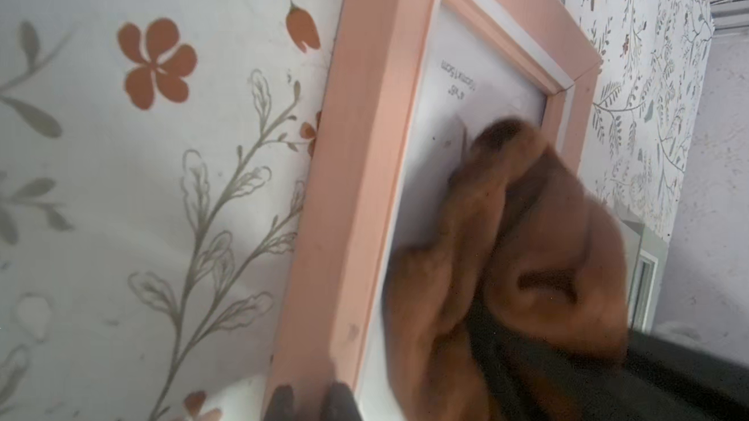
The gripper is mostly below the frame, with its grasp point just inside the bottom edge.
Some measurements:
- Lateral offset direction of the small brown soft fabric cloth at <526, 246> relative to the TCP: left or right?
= right
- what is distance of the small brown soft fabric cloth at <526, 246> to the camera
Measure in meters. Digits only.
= 0.118
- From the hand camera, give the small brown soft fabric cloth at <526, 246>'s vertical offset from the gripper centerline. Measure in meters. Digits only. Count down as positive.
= -0.019
